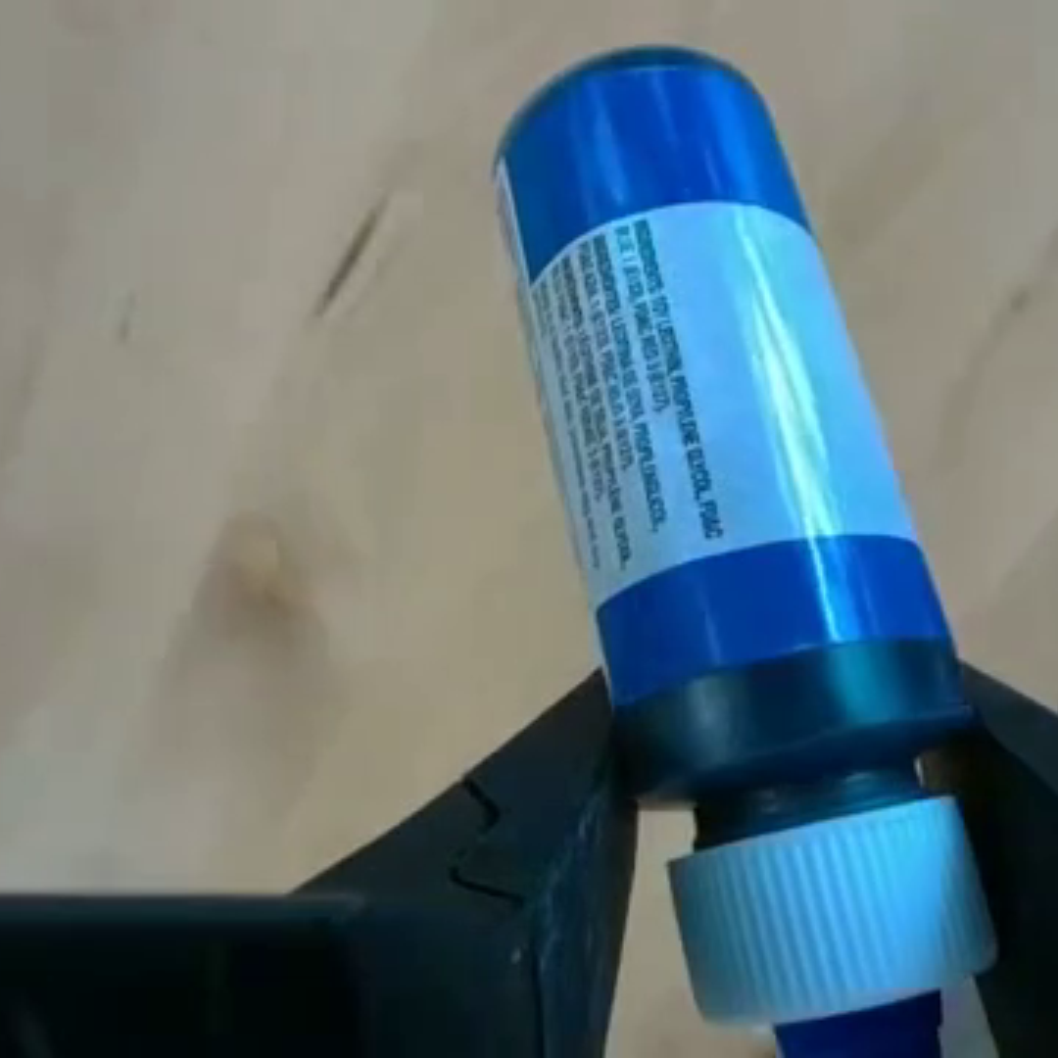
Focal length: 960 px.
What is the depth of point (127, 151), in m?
0.194
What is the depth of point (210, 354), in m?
0.212
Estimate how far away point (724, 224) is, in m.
0.092
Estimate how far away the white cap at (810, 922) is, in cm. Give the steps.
Actual size ~ 2.5 cm
Edge pixels: (683, 951), (975, 885)
Apparent size = sqrt((975 - 683)**2 + (951 - 885)**2) = 299 px
Depth = focal length * actual size / apparent size = 960 * 2.5 / 299 = 8.0 cm
